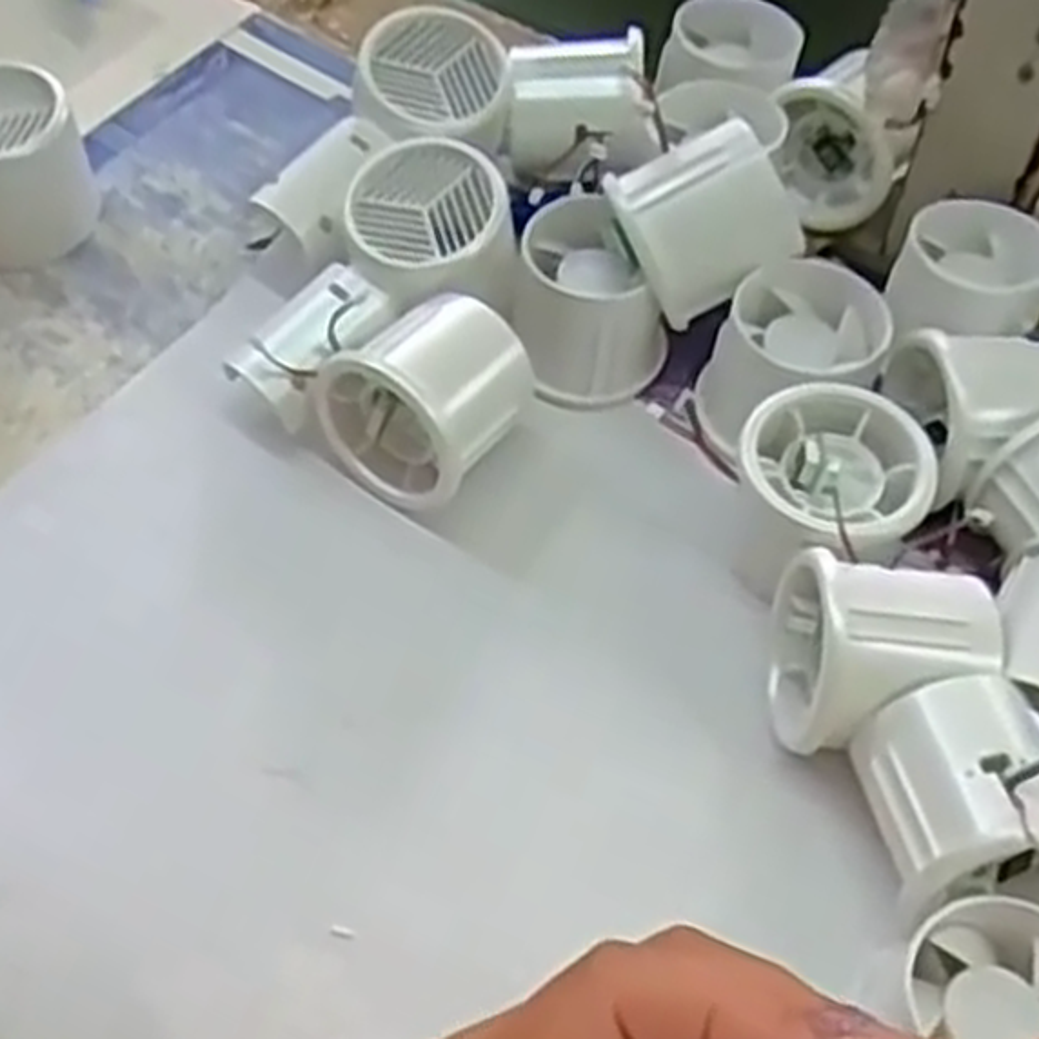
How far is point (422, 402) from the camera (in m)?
0.440
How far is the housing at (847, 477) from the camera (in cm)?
42.8
